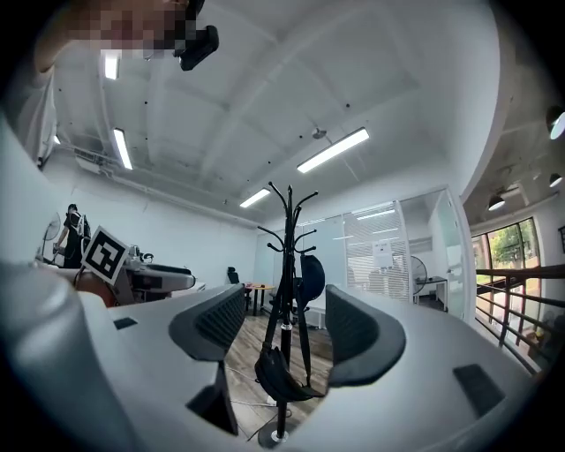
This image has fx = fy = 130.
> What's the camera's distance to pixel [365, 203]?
Approximately 249.2cm
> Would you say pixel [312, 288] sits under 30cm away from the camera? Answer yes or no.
No
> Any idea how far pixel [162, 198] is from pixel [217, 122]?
Approximately 281.4cm
